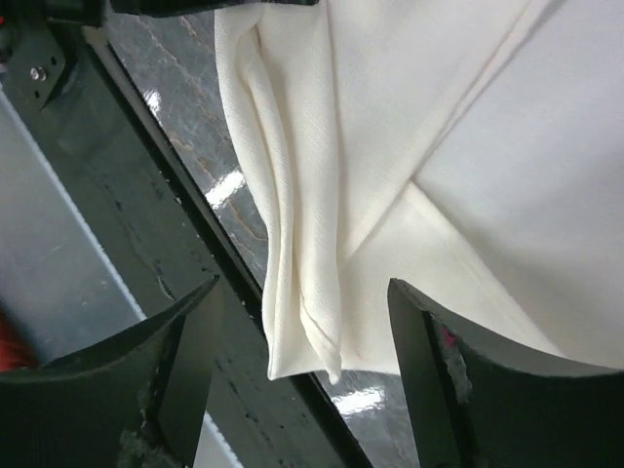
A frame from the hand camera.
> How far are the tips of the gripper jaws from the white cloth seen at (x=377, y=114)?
10.1 cm
